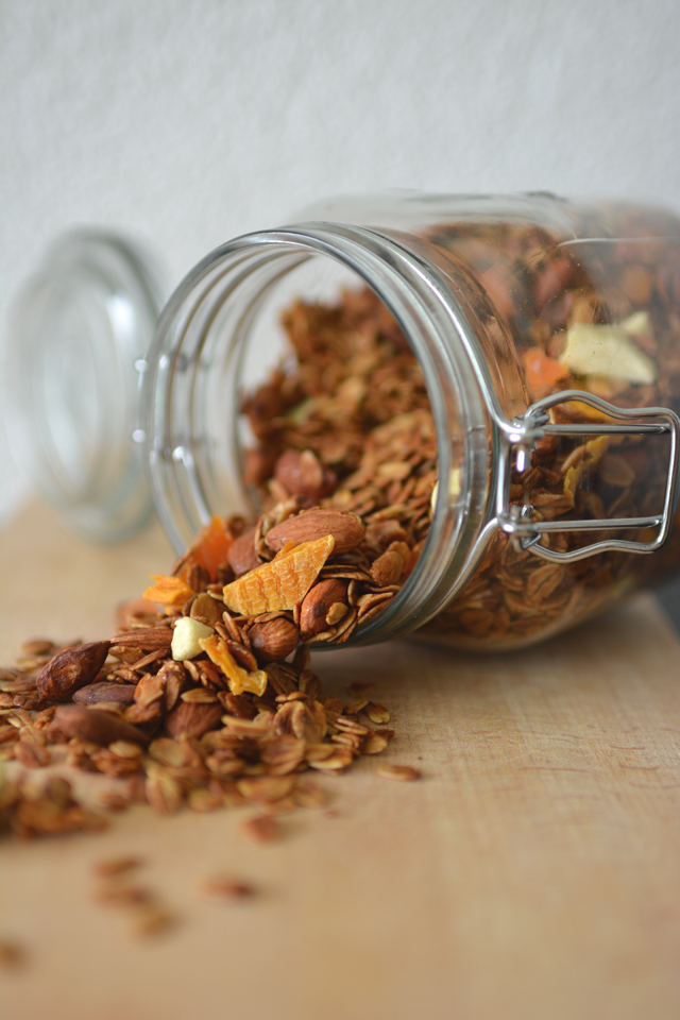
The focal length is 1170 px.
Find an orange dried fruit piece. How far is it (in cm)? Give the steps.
Location: (279, 580)
Opposite edges: (231, 610), (334, 546)
Span in pixels = √((334 − 231)² + (610 − 546)²) = 121 px
Real span ≈ 2.7 cm
Depth = focal length × real span / span in pixels = 1170 × 2.7 / 121 = 26.1 cm
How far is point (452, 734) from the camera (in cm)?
26.3
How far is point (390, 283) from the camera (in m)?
0.255
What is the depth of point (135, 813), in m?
0.229
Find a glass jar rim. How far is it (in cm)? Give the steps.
Location: (427, 343)
Opposite edges: (194, 270), (481, 528)
Span in pixels = √((481 − 194)² + (528 − 270)²) = 386 px
Real span ≈ 8.5 cm
Depth = focal length × real span / span in pixels = 1170 × 8.5 / 386 = 25.8 cm
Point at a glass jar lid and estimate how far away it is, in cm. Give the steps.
Location: (86, 378)
Opposite edges: (84, 533), (86, 230)
Span in pixels = √((86 − 84)² + (533 − 230)²) = 303 px
Real span ≈ 10.8 cm
Depth = focal length × real span / span in pixels = 1170 × 10.8 / 303 = 41.7 cm
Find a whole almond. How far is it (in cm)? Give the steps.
Location: (94, 726)
Opposite edges: (53, 718), (148, 737)
Span in pixels = √((148 − 53)² + (737 − 718)²) = 97 px
Real span ≈ 2.0 cm
Depth = focal length × real span / span in pixels = 1170 × 2.0 / 97 = 24.1 cm
